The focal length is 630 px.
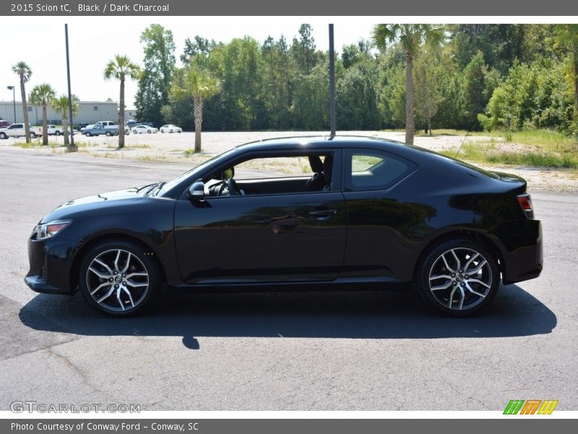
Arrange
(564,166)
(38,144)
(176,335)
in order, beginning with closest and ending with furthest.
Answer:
(176,335) < (564,166) < (38,144)

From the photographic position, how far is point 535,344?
4.95 m

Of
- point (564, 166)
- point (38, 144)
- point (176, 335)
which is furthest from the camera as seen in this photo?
point (38, 144)

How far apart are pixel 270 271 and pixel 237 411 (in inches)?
75.3

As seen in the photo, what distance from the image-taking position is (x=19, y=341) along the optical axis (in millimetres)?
5195

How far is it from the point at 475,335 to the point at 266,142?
2.57 m

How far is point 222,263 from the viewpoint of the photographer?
221 inches

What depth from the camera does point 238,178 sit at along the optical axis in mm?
6488

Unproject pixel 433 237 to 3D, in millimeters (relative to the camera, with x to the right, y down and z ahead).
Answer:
(1275, 181, 5559)

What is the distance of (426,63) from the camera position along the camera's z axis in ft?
201

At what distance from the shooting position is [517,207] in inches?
222

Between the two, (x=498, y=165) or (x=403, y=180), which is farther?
(x=498, y=165)

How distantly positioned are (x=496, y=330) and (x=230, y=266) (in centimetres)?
234

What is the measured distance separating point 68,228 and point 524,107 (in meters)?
52.0

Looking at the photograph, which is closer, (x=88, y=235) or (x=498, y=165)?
(x=88, y=235)

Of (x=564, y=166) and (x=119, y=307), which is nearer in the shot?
(x=119, y=307)

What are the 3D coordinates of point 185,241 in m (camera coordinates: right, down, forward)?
(-0.92, 0.22, 5.58)

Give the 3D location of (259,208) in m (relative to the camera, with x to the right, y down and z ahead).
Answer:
(-0.26, -0.07, 5.57)

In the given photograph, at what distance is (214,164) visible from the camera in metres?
5.81

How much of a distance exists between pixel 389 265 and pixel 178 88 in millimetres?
39162

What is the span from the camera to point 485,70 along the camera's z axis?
73.1 m

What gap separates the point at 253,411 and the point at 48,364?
177 centimetres

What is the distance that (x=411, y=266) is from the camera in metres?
5.59
